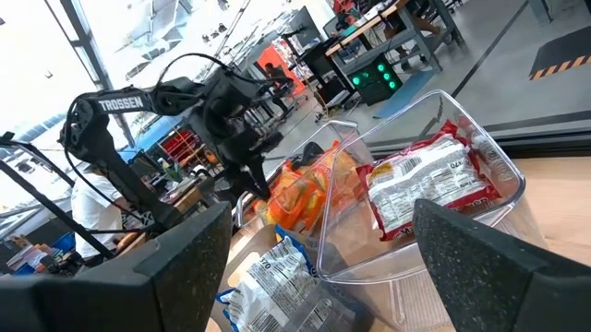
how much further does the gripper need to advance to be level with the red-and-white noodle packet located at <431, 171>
7.9 inches.

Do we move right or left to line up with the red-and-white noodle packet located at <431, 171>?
Right.

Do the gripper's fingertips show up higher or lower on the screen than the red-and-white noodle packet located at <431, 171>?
Lower.

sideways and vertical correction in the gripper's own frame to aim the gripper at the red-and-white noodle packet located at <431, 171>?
Right by 5.3 inches, down by 2.5 inches.

